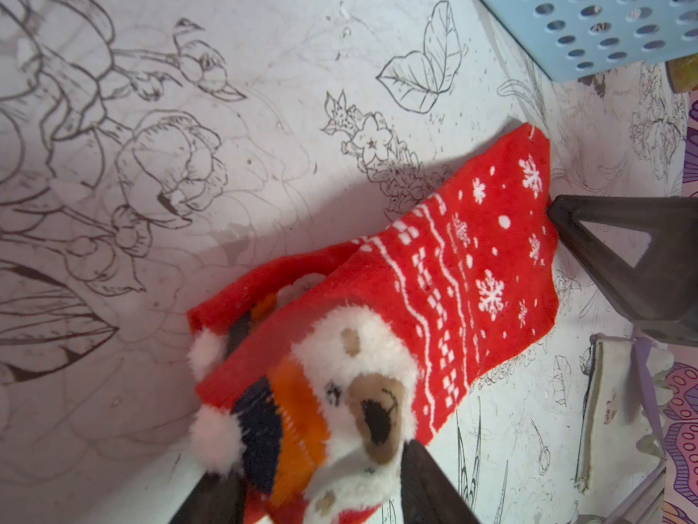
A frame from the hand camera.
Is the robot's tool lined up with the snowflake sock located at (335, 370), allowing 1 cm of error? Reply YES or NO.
NO.
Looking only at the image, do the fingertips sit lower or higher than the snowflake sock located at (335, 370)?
Lower.
